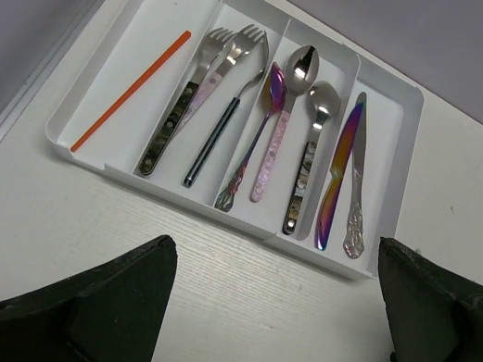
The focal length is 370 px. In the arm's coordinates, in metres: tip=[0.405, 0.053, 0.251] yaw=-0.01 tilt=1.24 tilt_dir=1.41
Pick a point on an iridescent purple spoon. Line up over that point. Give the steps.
Iridescent purple spoon: pixel (274, 79)
Spot straight below the gripper: (187, 289)
Gap right in the picture ≈ 0.073 m
Gap up in the picture ≈ 0.244 m
Picture right, in the arm's axes = (cos(yaw), sin(yaw)) = (cos(-0.01), sin(-0.01)) = (1.000, -0.010)
Picture up, in the arm's axes = (-sin(yaw), cos(yaw)) = (0.010, 1.000)
Move = gap right * picture right + gap up * picture up = 0.073 * (1.000, -0.010) + 0.244 * (0.010, 1.000) = (0.075, 0.243) m
New position = tip + move = (0.405, 0.053) + (0.075, 0.243) = (0.480, 0.296) m
Length of the move = sqrt(0.075^2 + 0.243^2) = 0.254 m
Lined up already (within 0.02 m)? 0.254 >= 0.02, so no
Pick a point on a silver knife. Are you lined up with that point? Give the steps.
Silver knife: pixel (358, 186)
Spot straight below the gripper: (187, 289)
Gap right in the picture ≈ 0.196 m
Gap up in the picture ≈ 0.134 m
Picture right, in the arm's axes = (cos(yaw), sin(yaw)) = (cos(-0.01), sin(-0.01)) = (1.000, -0.010)
Picture up, in the arm's axes = (-sin(yaw), cos(yaw)) = (0.010, 1.000)
Move = gap right * picture right + gap up * picture up = 0.196 * (1.000, -0.010) + 0.134 * (0.010, 1.000) = (0.197, 0.132) m
New position = tip + move = (0.405, 0.053) + (0.197, 0.132) = (0.602, 0.185) m
Length of the move = sqrt(0.197^2 + 0.132^2) = 0.237 m
Lined up (within 0.02 m)? 0.237 >= 0.02, so no
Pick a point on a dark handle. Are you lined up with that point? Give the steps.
Dark handle: pixel (321, 97)
Spot straight below the gripper: (187, 289)
Gap right in the picture ≈ 0.138 m
Gap up in the picture ≈ 0.239 m
Picture right, in the arm's axes = (cos(yaw), sin(yaw)) = (cos(-0.01), sin(-0.01)) = (1.000, -0.010)
Picture up, in the arm's axes = (-sin(yaw), cos(yaw)) = (0.010, 1.000)
Move = gap right * picture right + gap up * picture up = 0.138 * (1.000, -0.010) + 0.239 * (0.010, 1.000) = (0.140, 0.238) m
New position = tip + move = (0.405, 0.053) + (0.140, 0.238) = (0.545, 0.291) m
Length of the move = sqrt(0.140^2 + 0.238^2) = 0.276 m
Lined up (within 0.02 m)? 0.276 >= 0.02, so no
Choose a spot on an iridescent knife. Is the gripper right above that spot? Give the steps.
Iridescent knife: pixel (337, 168)
Spot straight below the gripper: (187, 289)
Gap right in the picture ≈ 0.165 m
Gap up in the picture ≈ 0.153 m
Picture right, in the arm's axes = (cos(yaw), sin(yaw)) = (cos(-0.01), sin(-0.01)) = (1.000, -0.010)
Picture up, in the arm's axes = (-sin(yaw), cos(yaw)) = (0.010, 1.000)
Move = gap right * picture right + gap up * picture up = 0.165 * (1.000, -0.010) + 0.153 * (0.010, 1.000) = (0.167, 0.151) m
New position = tip + move = (0.405, 0.053) + (0.167, 0.151) = (0.572, 0.204) m
Length of the move = sqrt(0.167^2 + 0.151^2) = 0.225 m
Lined up (within 0.02 m)? 0.225 >= 0.02, so no
